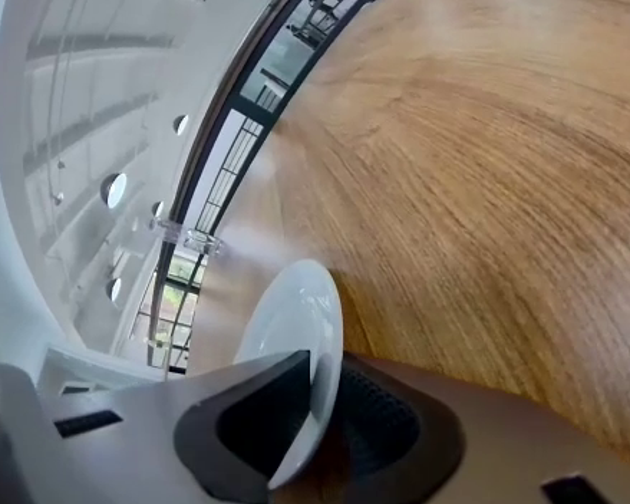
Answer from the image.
the spot at (x=439, y=293) or the spot at (x=256, y=112) nearer to camera

The spot at (x=439, y=293).

the spot at (x=360, y=138) or the spot at (x=167, y=167) nearer to camera

The spot at (x=360, y=138).

the spot at (x=454, y=310) or the spot at (x=359, y=204) nearer to camera

The spot at (x=454, y=310).

Looking at this photo, what's the depth of the spot at (x=475, y=69)?

8.4 cm.

